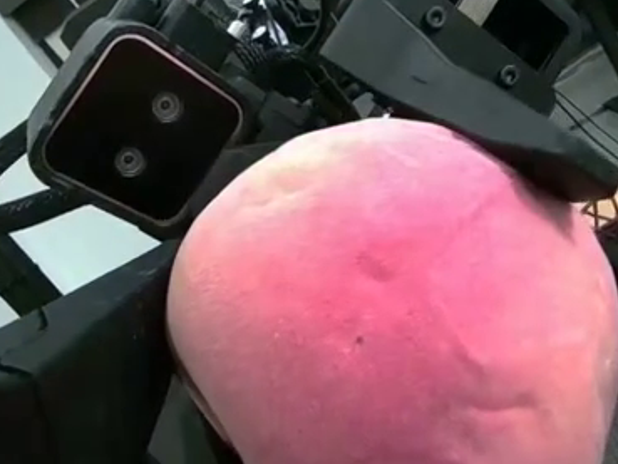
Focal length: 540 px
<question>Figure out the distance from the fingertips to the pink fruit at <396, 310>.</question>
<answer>3.8 centimeters</answer>
